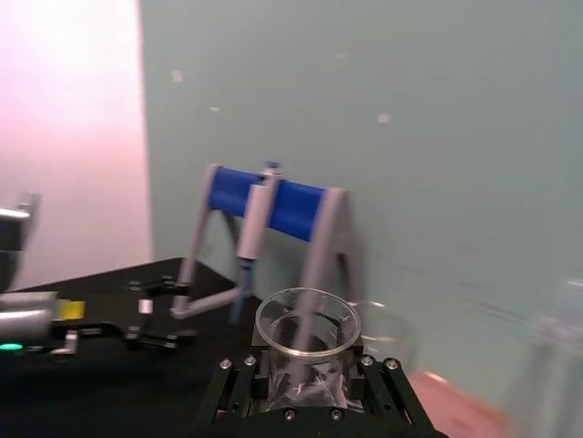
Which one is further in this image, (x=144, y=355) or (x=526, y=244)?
(x=144, y=355)

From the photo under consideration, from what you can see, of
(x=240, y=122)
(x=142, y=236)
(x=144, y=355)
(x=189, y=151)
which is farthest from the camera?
(x=142, y=236)

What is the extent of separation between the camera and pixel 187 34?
0.805 m

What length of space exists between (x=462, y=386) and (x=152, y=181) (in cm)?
93.2

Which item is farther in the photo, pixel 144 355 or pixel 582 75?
pixel 144 355

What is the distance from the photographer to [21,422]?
15.90 inches

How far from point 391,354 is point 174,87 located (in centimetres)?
78.5

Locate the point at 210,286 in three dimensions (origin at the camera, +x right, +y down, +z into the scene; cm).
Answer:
(-16.8, 14.6, 77.1)

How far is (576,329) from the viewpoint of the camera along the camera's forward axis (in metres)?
0.334

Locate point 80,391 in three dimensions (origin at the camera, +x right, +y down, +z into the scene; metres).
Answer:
(-0.265, 0.219, 0.451)

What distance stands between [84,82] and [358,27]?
77.9 cm

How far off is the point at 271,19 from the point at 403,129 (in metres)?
0.321

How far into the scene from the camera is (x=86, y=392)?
0.452 meters

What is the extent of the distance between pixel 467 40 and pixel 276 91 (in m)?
0.317

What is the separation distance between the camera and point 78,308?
39.3 cm

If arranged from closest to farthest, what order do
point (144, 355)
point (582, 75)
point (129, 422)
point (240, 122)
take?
1. point (582, 75)
2. point (129, 422)
3. point (144, 355)
4. point (240, 122)

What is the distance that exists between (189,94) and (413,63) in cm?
56.9

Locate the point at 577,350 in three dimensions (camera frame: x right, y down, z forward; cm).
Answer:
(27.4, 12.5, 33.8)

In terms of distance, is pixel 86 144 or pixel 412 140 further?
pixel 86 144

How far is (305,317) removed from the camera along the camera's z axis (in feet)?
0.555

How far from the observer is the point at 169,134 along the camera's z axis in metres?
0.935

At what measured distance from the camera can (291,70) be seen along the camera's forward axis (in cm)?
58.0

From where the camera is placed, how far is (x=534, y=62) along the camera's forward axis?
1.110 feet
